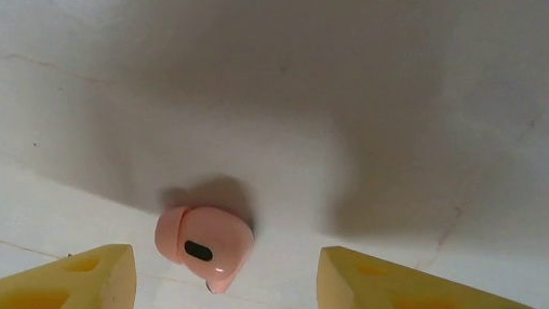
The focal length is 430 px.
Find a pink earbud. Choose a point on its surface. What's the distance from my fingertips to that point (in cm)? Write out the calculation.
Where the fingertips would meet: pixel (226, 265), depth ≈ 9.4 cm
Pink earbud: pixel (209, 240), depth ≈ 9.3 cm
Forward = object depth - fingertip depth = 9.3 - 9.4 = -0.1 cm
Right of the fingertips ≈ -0.4 cm
Down from the fingertips ≈ -0.6 cm
Distance = sqrt(forward^2 + right^2 + down^2) = sqrt((-0.1)^2 + (-0.4)^2 + (-0.6)^2) = 0.7 cm
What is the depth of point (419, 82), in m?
0.071
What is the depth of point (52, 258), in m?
0.122
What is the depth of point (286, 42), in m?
0.070
